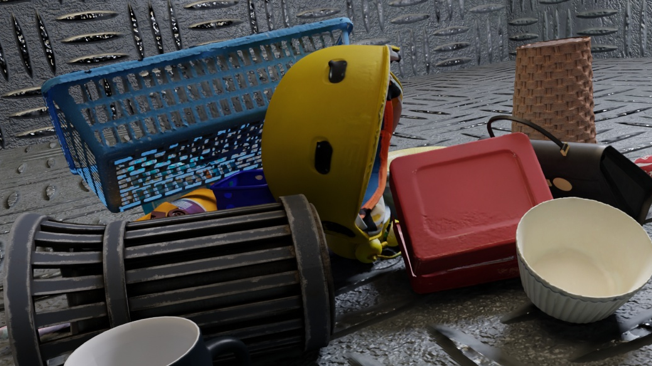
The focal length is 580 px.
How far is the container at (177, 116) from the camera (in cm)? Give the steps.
Edge pixels: (41, 93), (352, 28)
Physical span ≈ 41.0 cm
Apparent span = √((352 - 41)² + (93 - 28)²) = 318 px
Depth = focal length · physical span / apparent span = 580 · 41.0 / 318 = 74.8 cm
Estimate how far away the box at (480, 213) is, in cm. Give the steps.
Edge pixels: (395, 227), (552, 195)
Physical span ≈ 16.8 cm
Apparent span = √((552 - 395)² + (227 - 195)²) = 160 px
Depth = focal length · physical span / apparent span = 580 · 16.8 / 160 = 60.9 cm
